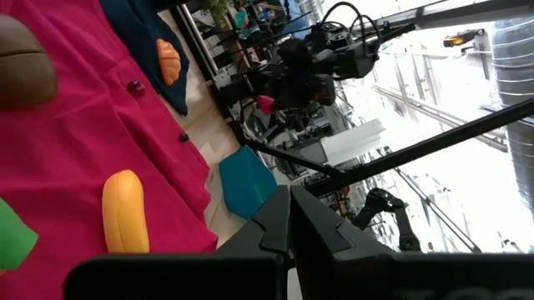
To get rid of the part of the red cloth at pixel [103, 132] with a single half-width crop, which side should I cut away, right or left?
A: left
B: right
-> A: left
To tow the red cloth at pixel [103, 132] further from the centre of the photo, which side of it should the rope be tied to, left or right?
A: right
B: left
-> B: left
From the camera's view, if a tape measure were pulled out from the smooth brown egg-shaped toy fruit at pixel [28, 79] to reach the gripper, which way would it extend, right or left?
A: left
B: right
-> B: right
